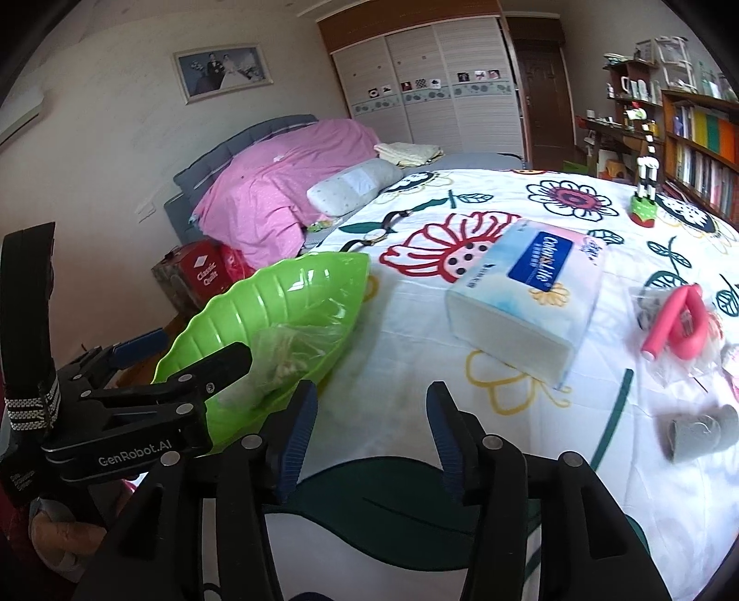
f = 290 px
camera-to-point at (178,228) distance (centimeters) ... 170.6
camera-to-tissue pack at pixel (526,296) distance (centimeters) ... 15.0
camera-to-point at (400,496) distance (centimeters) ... 13.5
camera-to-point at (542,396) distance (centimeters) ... 15.2
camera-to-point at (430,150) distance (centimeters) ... 214.4
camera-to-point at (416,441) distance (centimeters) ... 15.8
